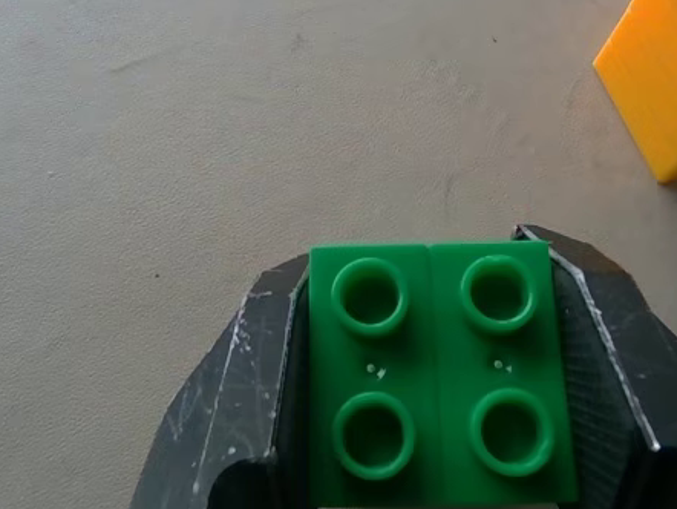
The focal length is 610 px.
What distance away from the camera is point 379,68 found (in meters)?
0.131

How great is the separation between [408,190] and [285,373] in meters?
0.061

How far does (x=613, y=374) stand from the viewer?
0.063 m

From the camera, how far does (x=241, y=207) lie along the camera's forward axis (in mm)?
119

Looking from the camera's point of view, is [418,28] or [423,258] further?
[418,28]

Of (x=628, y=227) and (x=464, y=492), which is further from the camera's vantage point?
(x=628, y=227)

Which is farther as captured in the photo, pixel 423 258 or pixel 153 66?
pixel 153 66

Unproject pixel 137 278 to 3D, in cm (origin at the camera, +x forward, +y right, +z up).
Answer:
(11.4, -3.7, -0.4)

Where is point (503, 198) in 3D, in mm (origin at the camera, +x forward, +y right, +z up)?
(119, 33, 11)

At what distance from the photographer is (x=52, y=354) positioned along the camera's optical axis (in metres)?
0.109

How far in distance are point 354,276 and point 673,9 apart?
7.7cm

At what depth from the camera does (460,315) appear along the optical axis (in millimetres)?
79

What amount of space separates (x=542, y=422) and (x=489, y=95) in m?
0.078

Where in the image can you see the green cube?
(437, 377)

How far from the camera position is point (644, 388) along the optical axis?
0.061 m

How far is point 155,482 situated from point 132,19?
4.43 inches

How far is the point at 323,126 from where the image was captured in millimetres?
126

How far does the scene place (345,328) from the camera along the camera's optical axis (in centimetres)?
7.9
